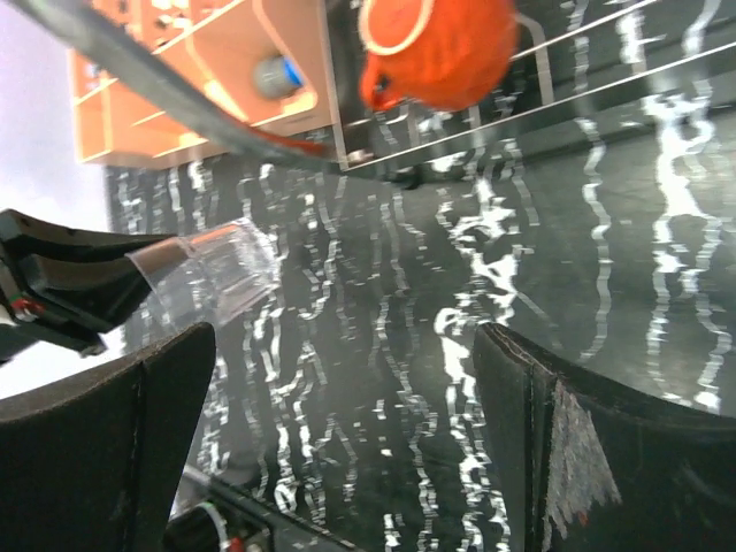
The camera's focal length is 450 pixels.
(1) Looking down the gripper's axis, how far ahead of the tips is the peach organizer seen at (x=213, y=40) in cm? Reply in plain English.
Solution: Along where the gripper points, the separation between its tips and the peach organizer is 27 centimeters.
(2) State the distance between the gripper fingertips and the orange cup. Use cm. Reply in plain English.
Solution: Measured from the fingertips, the orange cup is 13 centimeters away.
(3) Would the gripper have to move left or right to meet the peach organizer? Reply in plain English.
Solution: Relative to my fingers, the peach organizer is on my left.
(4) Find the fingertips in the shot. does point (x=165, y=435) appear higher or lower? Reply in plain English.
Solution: Point (x=165, y=435) is lower in the shot.
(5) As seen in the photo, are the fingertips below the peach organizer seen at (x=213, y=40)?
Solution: Yes.
